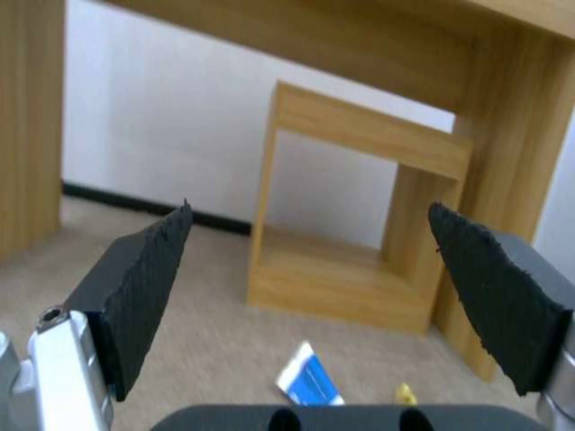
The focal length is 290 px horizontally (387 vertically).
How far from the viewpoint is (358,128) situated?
0.810 m

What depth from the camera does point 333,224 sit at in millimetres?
1354

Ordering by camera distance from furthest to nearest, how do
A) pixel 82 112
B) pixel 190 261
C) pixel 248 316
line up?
pixel 82 112 → pixel 190 261 → pixel 248 316

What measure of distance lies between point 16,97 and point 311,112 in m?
0.757

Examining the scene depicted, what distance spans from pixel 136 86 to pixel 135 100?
43 millimetres

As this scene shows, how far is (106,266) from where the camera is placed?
8.2 cm

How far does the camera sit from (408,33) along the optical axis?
96.8 cm

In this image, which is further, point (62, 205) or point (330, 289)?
point (62, 205)

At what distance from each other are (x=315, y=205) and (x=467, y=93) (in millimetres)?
663

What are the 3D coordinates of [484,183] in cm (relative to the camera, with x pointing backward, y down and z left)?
(-86.9, -7.5, -59.7)

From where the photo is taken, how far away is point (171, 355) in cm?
62.1

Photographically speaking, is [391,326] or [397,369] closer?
[397,369]

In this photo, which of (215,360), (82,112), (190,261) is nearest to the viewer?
(215,360)

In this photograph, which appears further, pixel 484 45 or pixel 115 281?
pixel 484 45

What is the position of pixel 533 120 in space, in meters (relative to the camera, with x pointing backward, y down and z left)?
(-0.744, -0.188, -0.641)

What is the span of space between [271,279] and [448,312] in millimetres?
593

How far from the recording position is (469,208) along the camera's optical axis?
914 millimetres

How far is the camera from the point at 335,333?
82.7 centimetres

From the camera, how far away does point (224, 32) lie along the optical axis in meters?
0.927

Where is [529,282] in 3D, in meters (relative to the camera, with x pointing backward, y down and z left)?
(-0.083, 0.014, -0.070)

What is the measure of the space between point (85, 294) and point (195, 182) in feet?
4.126

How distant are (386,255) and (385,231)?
0.079m

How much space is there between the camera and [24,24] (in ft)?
2.404
